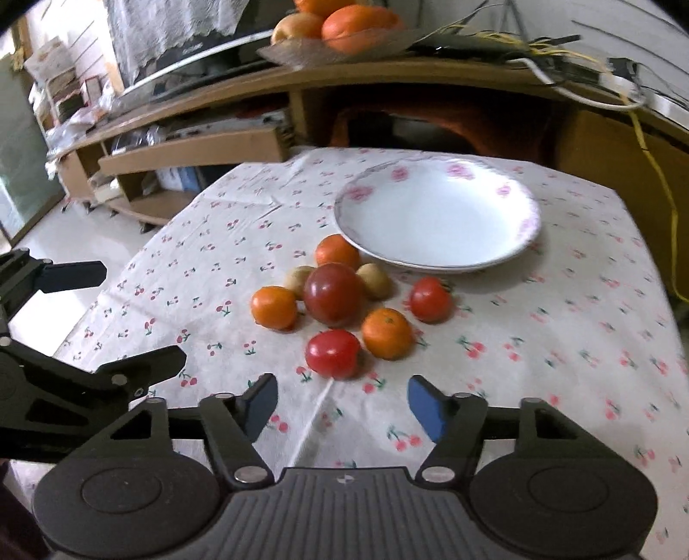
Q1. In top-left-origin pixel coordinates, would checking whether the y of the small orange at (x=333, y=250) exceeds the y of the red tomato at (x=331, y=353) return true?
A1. no

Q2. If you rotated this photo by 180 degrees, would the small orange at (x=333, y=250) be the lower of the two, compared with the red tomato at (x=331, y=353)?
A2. yes

